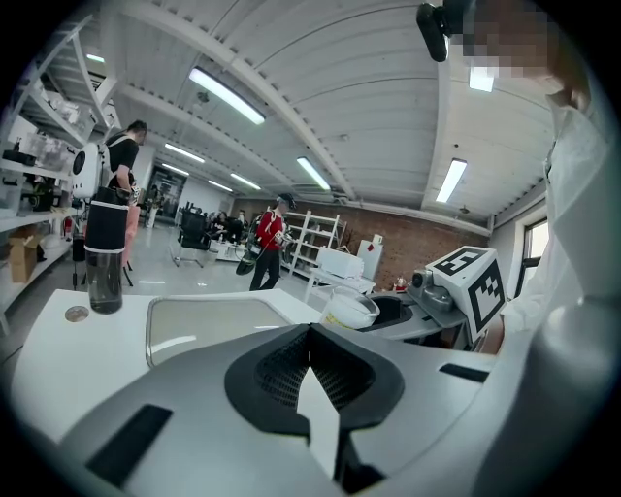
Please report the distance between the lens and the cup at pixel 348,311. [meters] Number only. 0.14
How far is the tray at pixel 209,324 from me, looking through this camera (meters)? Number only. 0.29
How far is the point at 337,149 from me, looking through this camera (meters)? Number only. 2.50
